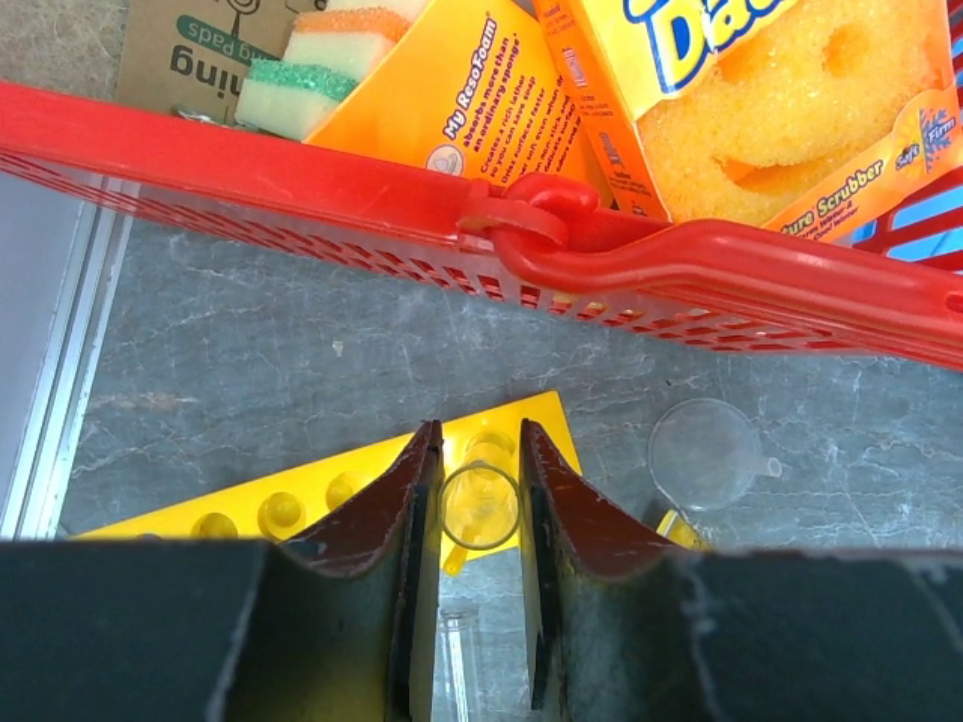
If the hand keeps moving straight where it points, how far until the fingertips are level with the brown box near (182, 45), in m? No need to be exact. 0.13 m
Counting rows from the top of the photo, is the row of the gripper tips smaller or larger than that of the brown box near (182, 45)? larger
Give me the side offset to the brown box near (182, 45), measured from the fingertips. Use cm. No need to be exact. left 10 cm
